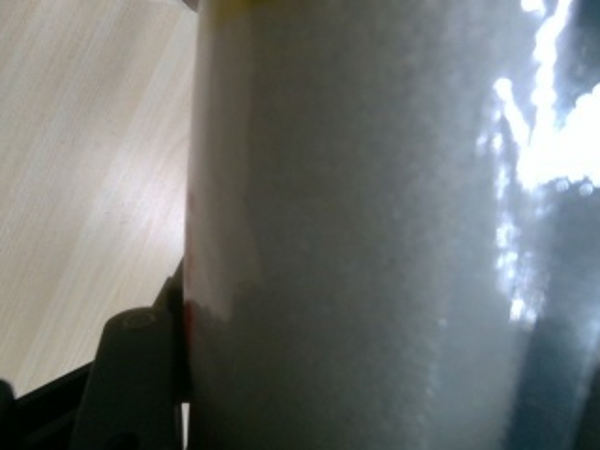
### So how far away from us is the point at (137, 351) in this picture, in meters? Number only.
0.067

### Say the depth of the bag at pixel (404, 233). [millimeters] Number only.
52

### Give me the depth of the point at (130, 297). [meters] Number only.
0.300

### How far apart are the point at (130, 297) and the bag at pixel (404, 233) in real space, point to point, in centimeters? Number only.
29.0

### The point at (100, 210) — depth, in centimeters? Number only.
23.6

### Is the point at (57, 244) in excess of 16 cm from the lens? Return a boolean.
True

